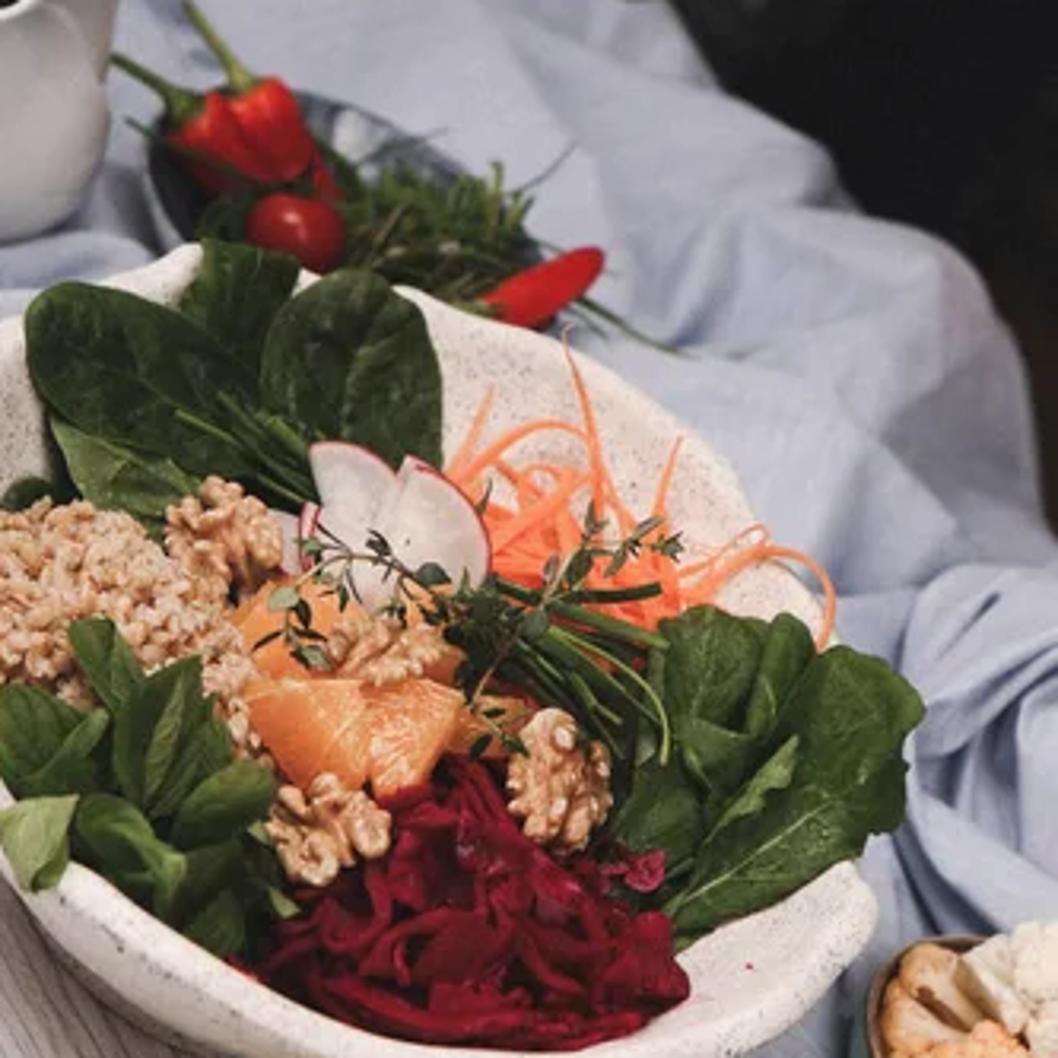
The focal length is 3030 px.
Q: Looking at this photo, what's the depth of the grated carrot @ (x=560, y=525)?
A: About 79.2 cm.
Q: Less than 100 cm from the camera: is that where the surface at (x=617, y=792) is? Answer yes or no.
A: Yes.
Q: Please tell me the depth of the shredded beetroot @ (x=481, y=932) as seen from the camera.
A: About 67.4 cm.
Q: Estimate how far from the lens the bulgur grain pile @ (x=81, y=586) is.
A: About 70.3 cm.
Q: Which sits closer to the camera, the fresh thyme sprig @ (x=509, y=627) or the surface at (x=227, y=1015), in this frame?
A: The surface at (x=227, y=1015).
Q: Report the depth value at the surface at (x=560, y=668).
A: About 74.3 cm.
